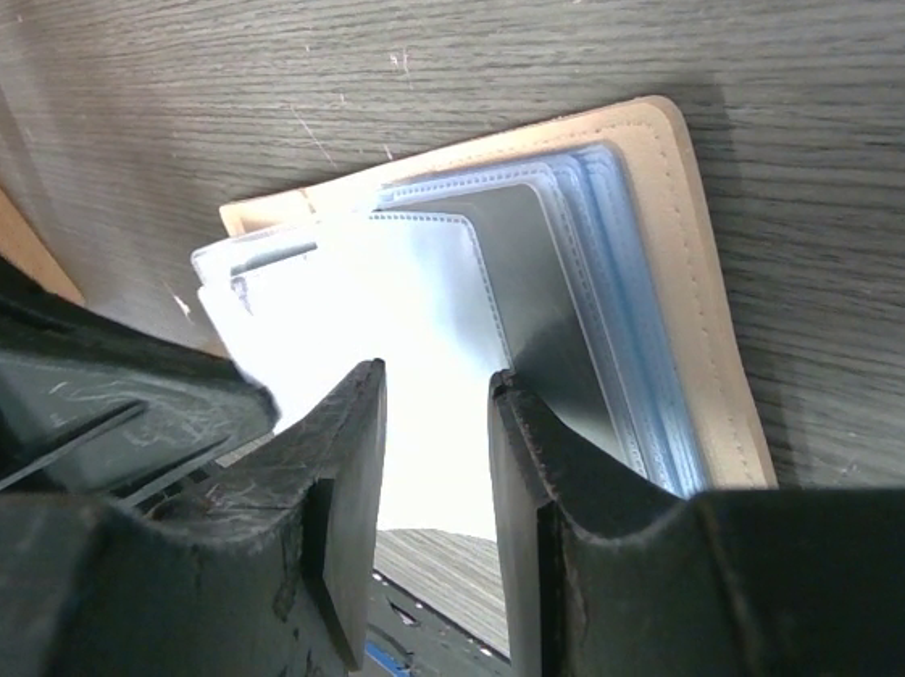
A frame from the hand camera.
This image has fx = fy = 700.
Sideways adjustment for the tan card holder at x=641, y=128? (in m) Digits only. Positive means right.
+0.033

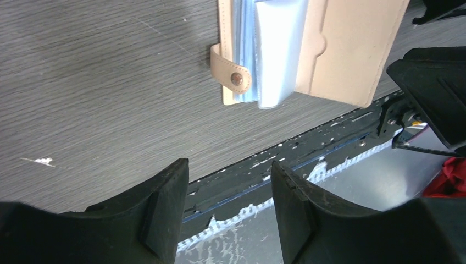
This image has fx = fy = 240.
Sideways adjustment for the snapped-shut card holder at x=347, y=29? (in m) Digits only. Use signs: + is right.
+0.101

